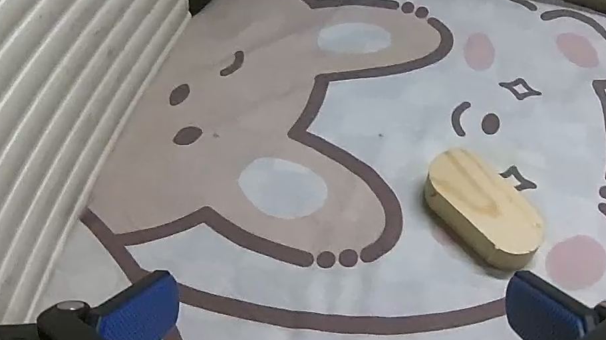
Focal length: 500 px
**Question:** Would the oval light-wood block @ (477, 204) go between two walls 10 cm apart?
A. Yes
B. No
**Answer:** A

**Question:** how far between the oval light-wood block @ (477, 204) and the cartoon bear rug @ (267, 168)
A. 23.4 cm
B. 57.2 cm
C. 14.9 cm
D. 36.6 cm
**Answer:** C

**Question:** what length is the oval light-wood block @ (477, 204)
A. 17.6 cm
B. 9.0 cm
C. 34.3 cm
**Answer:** B

